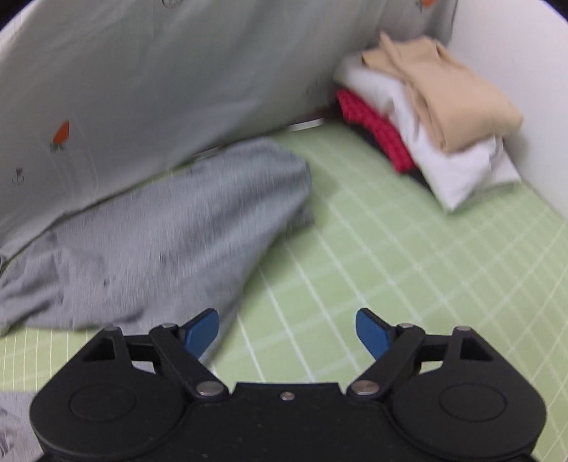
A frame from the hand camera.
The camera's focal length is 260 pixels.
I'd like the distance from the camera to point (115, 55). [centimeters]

22.0 cm

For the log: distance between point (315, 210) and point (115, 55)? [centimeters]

34.8 cm

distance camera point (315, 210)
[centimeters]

32.2 cm

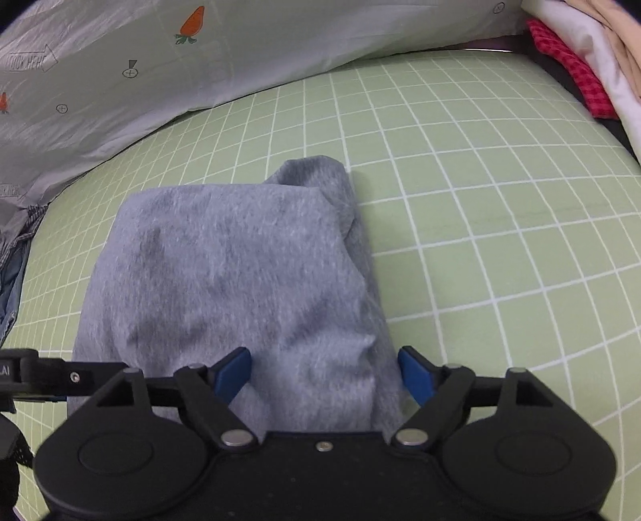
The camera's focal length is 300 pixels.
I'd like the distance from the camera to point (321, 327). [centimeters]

12.4 cm

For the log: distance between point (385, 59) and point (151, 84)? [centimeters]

36.6 cm

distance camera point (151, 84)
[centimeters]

34.1 cm

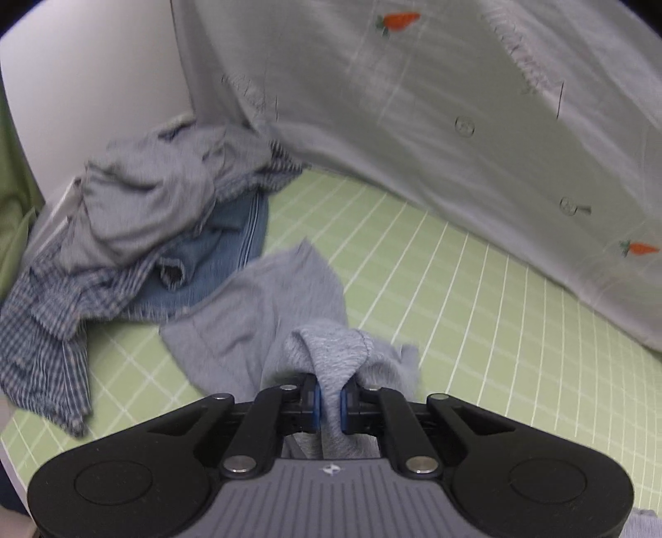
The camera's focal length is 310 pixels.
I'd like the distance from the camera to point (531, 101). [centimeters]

25.5 cm

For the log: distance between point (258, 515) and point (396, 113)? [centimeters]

48.9 cm

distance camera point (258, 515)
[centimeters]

4.5 cm

